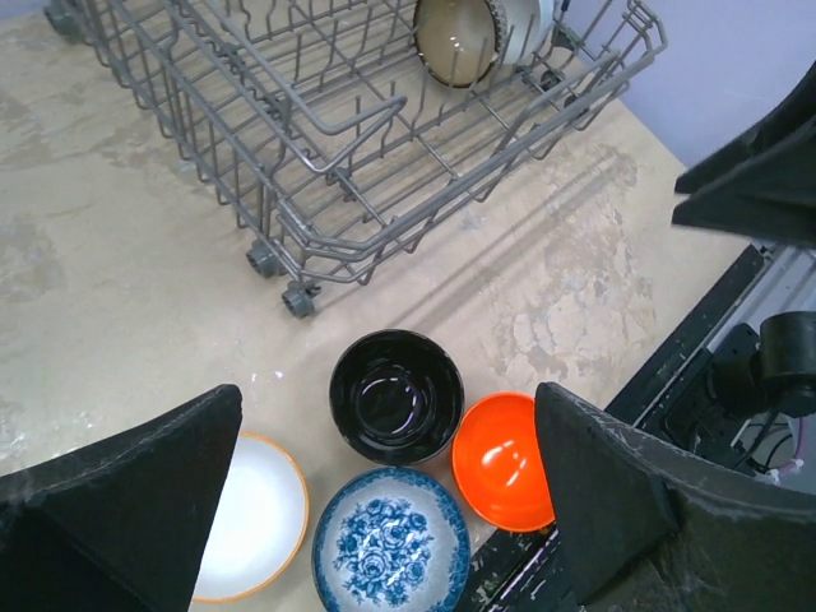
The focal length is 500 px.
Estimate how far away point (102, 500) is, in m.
0.081
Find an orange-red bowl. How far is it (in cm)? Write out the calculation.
Location: (500, 477)
Edges: (486, 397), (510, 531)
Size in the image = sqrt((510 - 486)**2 + (531 - 397)**2) = 136 px
Real size ~ 10.8 cm
Depth = focal length * real size / size in the image = 500 * 10.8 / 136 = 39.7 cm
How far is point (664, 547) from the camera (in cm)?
7.4
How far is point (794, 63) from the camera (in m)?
0.591
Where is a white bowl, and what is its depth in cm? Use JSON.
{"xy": [262, 515], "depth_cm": 38.1}
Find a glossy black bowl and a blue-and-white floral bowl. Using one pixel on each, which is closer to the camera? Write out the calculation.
Glossy black bowl: pixel (395, 389), depth ~ 45.1 cm
Blue-and-white floral bowl: pixel (392, 542), depth ~ 40.7 cm
Compare the depths: 40.7 < 45.1
Answer: blue-and-white floral bowl
